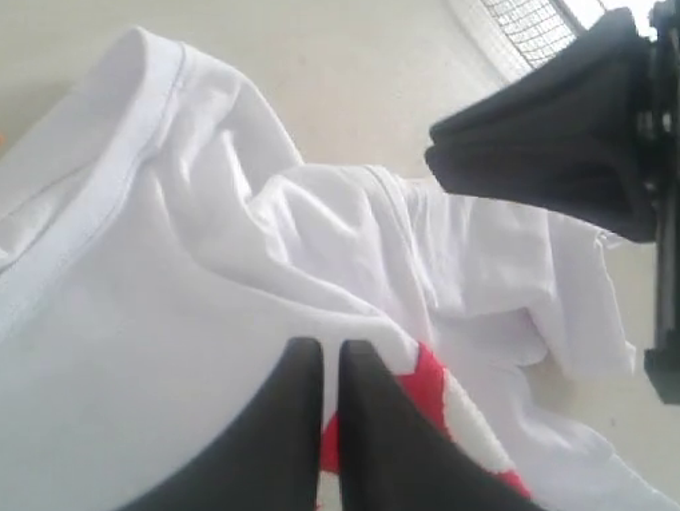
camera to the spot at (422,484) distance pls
2.7 inches
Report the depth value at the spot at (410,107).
13.2 inches
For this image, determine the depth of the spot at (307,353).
4.1 inches
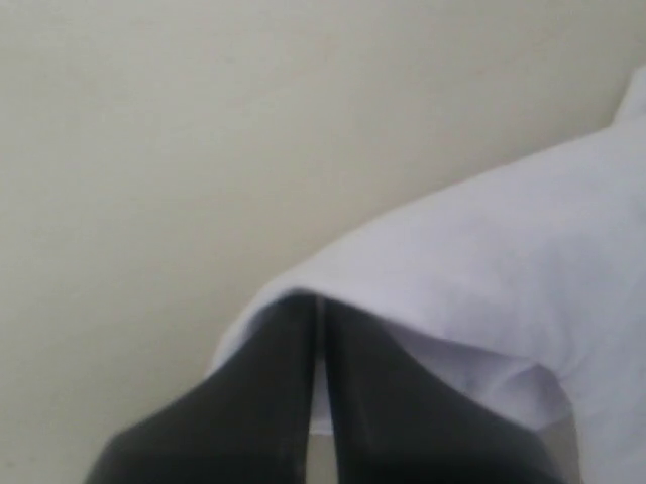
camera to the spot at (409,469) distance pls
2.0 inches
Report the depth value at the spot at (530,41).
5.9 inches
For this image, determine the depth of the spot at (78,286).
5.3 inches
